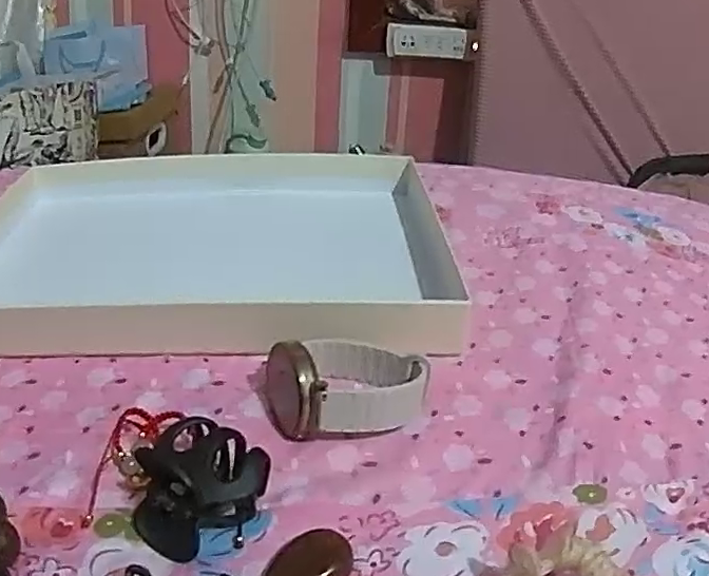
**Question:** So how far away from us is the spot at (254, 76) in this picture? I need it in cm. Round it. Just the number.
**Answer:** 120

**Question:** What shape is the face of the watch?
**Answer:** Round

**Question:** depth check: the spot at (600, 109) beyond the spot at (151, 173)?
**Answer:** Yes.

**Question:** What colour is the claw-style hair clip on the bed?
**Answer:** Black

**Question:** Depth estimate for the white tray seen at (188, 328), please. I need it in cm. Round it. Just the number.
**Answer:** 34

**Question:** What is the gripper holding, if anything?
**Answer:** Nothing visible

